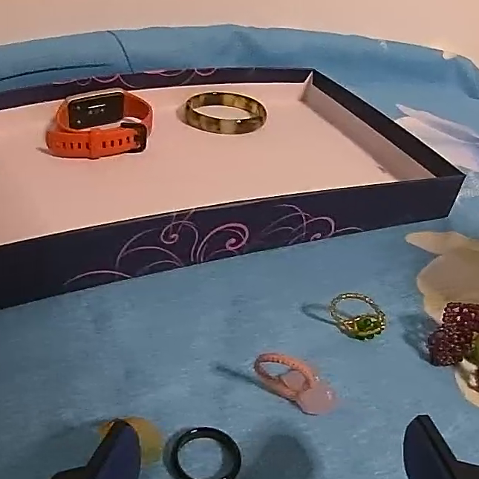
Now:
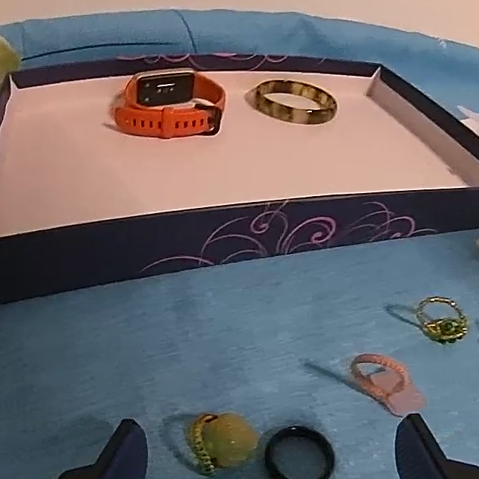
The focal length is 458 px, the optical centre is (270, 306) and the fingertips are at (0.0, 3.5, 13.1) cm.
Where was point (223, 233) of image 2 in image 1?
[134, 246]
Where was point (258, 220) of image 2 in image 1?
[167, 230]
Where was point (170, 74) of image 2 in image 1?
[99, 95]
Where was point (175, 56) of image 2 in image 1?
[106, 77]
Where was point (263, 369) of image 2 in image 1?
[175, 374]
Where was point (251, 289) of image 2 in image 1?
[168, 298]
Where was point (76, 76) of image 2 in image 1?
[13, 103]
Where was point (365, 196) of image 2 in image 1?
[277, 199]
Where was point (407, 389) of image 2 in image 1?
[315, 387]
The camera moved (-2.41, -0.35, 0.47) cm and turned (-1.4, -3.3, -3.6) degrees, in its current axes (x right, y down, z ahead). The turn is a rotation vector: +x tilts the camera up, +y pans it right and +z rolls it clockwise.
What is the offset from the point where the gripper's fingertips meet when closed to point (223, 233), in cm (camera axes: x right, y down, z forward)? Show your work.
In image 1: (134, 246)
Lens distortion: small
With the camera's turn undone = (134, 246) rotated by (1.4, 3.3, 3.6) degrees = (166, 228)
Parallax in x = 166 - 223 = -57 px
Pixels from centre = 166 - 270 = -104 px
Depth = (focal length · move right - pixels from centre · move ahead) / parallax = (458 · (-2.41) - (-104) · 0.47) / (-57) = (-1103.78 - (-48.88)) / (-57) = -1054.9 / (-57) = 18.5 cm
Right of the camera = (x - centre x) · depth / focal length = (223 - 270) · 18.5 / 458 = -1.9 cm
Down from the camera = (y - centre y) · depth / focal length = (233 - 306) · 18.5 / 458 = -2.9 cm
From the fingertips = (right, down, depth) - fingertips = (-1.9, -2.9, 18.5) - (0.0, 3.5, 13.1) = (-1.9, -6.4, 5.4) cm
Would closing now pinch that exact spot? no
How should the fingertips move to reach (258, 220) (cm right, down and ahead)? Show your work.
In image 1: (167, 230)
Lens distortion: small
With the camera's turn undone = (167, 230) rotated by (1.4, 3.3, 3.6) degrees = (199, 214)
Parallax in x = 199 - 258 = -59 px
Pixels from centre = 199 - 270 = -71 px
Depth = (focal length · move right - pixels from centre · move ahead) / parallax = (458 · (-2.41) - (-71) · 0.47) / (-59) = (-1103.78 - (-33.37)) / (-59) = -1070.41 / (-59) = 18.1 cm
Right of the camera = (x - centre x) · depth / focal length = (258 - 270) · 18.1 / 458 = -0.5 cm
Down from the camera = (y - centre y) · depth / focal length = (220 - 306) · 18.1 / 458 = -3.4 cm
From the fingertips = (right, down, depth) - fingertips = (-0.5, -3.4, 18.1) - (0.0, 3.5, 13.1) = (-0.5, -6.9, 5.0) cm
Would closing now pinch that exact spot? no
